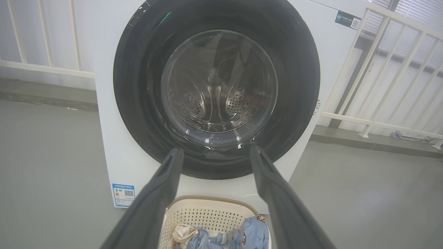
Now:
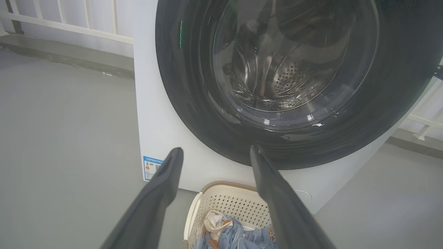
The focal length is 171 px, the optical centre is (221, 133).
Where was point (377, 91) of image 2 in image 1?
[285, 110]
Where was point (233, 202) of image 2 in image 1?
[198, 214]
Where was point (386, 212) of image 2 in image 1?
[335, 202]
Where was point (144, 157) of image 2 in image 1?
[113, 185]
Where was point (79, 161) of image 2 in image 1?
[48, 197]
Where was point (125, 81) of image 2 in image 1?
[90, 114]
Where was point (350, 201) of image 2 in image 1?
[304, 198]
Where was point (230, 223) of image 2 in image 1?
[196, 231]
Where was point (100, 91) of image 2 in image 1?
[65, 126]
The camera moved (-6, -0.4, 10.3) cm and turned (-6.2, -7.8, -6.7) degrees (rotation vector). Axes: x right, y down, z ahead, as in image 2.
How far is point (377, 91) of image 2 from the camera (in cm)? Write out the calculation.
In image 1: (285, 110)
Lens distortion: too large to triangulate
Depth by eye ≈ 31.8 cm
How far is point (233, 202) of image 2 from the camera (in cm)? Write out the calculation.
In image 1: (198, 214)
Lens distortion: small
Corrected for the turn = (198, 214) rotated by (6.2, 7.8, 6.7) degrees = (214, 190)
Parallax in x = 214 - 233 = -19 px
Pixels from centre = 214 - 221 = -7 px
Depth = (focal length * move right - pixels from centre * move ahead) / parallax = (171 * (-6) - (-7) * 10.3) / (-19) = (-1026 - (-72.1)) / (-19) = -953.9 / (-19) = 50.2 cm
